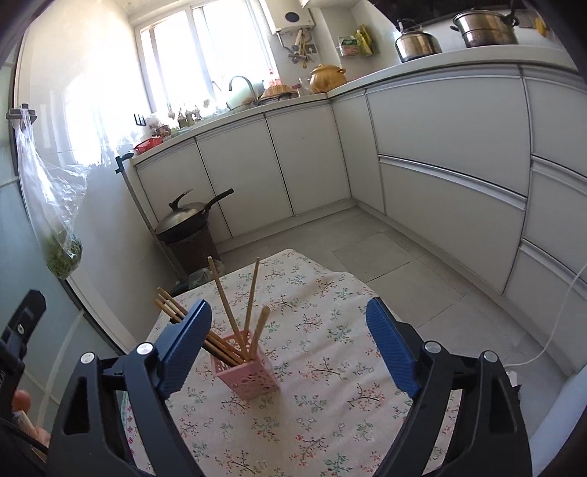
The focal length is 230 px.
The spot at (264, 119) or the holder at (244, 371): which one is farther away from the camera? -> spot at (264, 119)
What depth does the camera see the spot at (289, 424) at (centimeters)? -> 26.0
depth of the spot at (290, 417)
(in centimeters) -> 27.1
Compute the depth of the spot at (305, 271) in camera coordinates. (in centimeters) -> 57.5
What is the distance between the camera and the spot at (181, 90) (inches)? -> 55.1
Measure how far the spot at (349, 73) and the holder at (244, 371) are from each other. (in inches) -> 70.0
